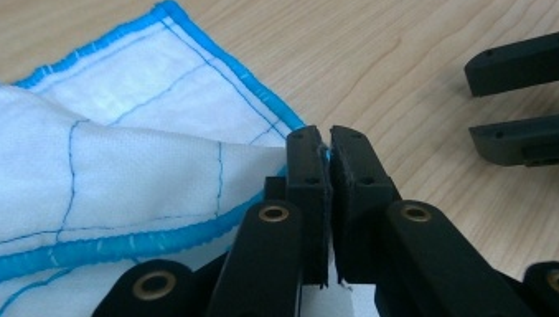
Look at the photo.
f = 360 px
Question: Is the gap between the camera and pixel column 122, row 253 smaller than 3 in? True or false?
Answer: False.

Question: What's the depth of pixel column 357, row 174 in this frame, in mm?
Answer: 82 mm.

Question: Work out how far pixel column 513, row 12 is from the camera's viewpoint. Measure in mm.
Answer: 222 mm.

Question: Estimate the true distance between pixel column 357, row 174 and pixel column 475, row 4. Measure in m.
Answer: 0.203 m.

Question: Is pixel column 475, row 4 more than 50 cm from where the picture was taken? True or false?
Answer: False.

